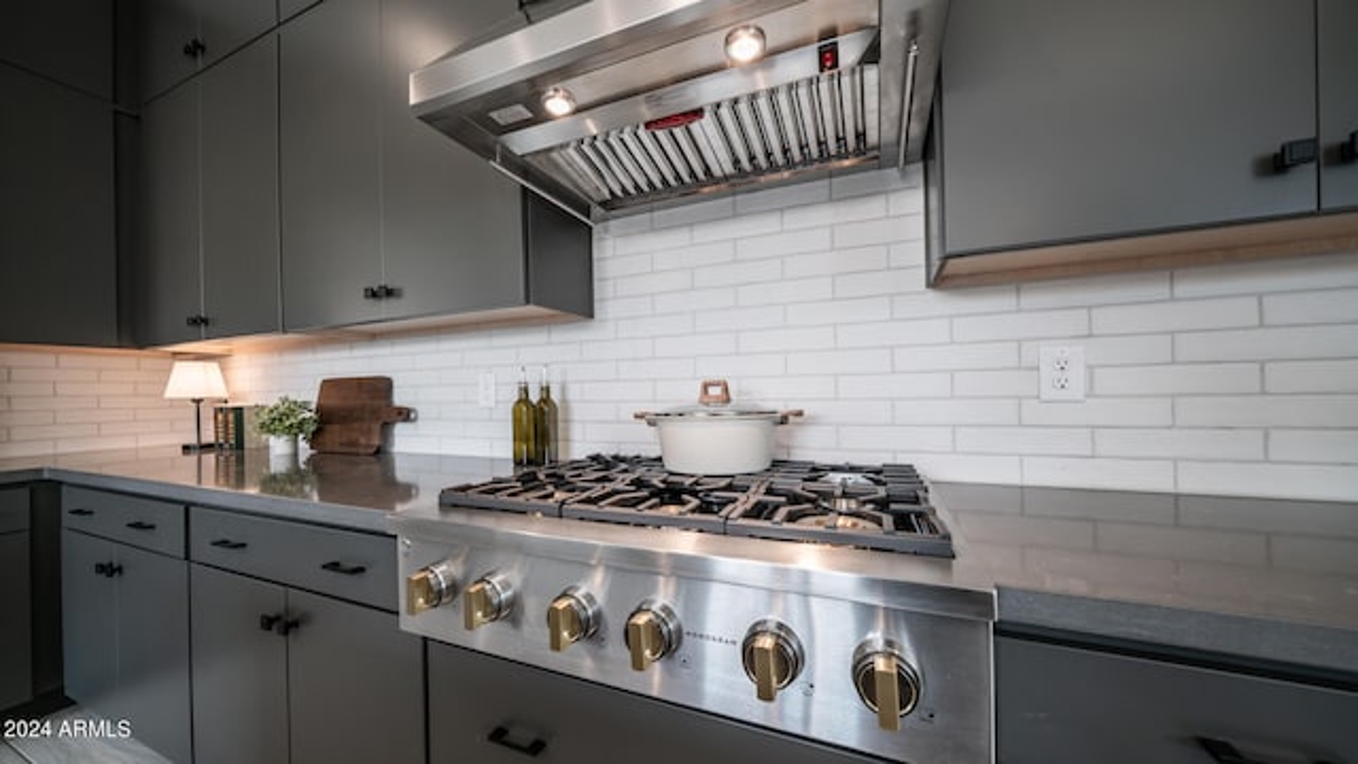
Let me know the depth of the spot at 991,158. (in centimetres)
Roughly 104.8 cm from the viewpoint.

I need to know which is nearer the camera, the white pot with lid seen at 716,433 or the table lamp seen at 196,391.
The white pot with lid is closer.

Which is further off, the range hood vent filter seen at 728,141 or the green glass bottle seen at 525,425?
That's the green glass bottle.

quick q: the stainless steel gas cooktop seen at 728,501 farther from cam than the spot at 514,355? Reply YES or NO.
NO

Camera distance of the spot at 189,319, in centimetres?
Somewhere near 202.7 cm.

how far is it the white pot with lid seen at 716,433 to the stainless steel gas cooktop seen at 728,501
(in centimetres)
Estimated: 20.2 cm.

